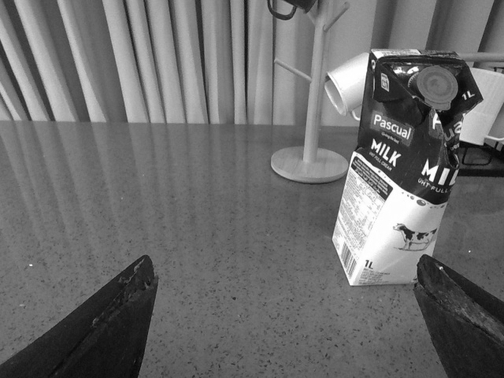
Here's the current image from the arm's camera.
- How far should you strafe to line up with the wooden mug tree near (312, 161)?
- right 3.6 inches
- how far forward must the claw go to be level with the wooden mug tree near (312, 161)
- 15.7 inches
